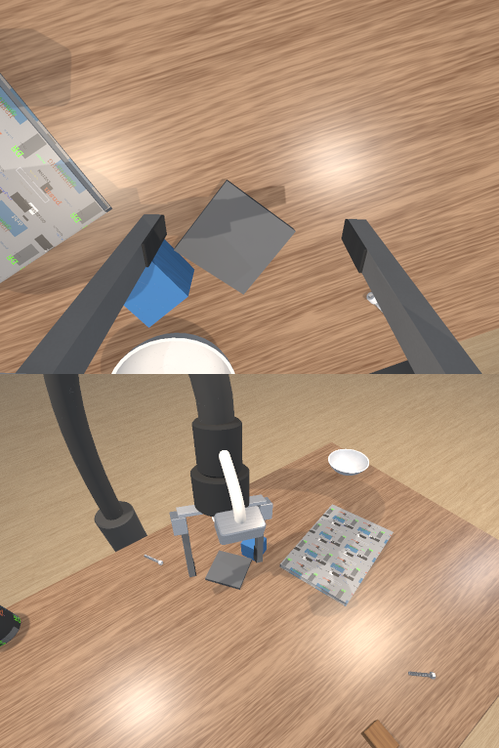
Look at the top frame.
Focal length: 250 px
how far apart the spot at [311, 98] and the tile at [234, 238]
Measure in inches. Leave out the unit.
5.1
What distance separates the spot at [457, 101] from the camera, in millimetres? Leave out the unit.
213
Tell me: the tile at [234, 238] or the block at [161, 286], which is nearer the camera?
block
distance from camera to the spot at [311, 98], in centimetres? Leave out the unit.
20.2
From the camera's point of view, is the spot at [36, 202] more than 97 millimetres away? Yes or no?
yes
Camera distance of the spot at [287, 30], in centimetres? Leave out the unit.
19.0
